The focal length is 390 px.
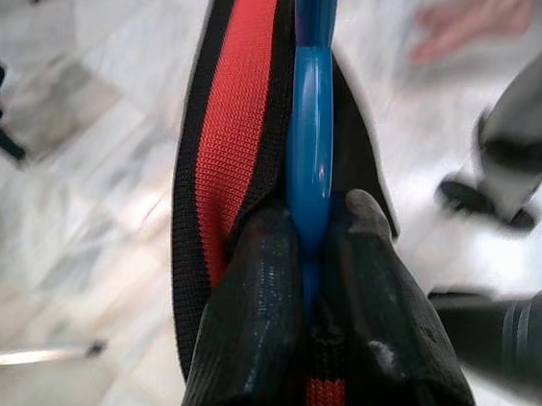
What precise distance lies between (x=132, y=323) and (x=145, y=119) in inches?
20.97

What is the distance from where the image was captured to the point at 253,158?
0.299ft

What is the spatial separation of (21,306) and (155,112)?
61.1 centimetres

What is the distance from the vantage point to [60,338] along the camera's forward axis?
95.6 centimetres

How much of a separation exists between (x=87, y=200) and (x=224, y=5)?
3.413 feet

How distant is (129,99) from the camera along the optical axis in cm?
109.5

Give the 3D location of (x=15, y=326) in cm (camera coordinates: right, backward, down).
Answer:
(-64.8, -99.6, 31.5)

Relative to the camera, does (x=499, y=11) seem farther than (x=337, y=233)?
Yes

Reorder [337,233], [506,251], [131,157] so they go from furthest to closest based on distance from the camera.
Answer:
[131,157] → [506,251] → [337,233]

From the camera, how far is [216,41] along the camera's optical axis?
113 millimetres

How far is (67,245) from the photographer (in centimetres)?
102.1

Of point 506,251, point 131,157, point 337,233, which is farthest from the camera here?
point 131,157

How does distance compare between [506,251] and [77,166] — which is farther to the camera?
[77,166]

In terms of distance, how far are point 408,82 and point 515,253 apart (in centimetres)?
44.2

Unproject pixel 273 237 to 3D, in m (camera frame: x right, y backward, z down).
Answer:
(0.001, -0.074, 0.007)

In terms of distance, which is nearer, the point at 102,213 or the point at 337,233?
the point at 337,233

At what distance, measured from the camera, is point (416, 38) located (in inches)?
36.34

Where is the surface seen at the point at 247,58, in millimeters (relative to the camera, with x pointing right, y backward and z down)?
(-6, -104, -39)

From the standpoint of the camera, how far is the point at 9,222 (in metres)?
1.091

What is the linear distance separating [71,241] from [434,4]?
3.608 feet

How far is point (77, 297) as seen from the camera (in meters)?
0.975

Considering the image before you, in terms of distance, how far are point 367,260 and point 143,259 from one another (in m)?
0.956

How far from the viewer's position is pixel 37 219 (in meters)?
1.069
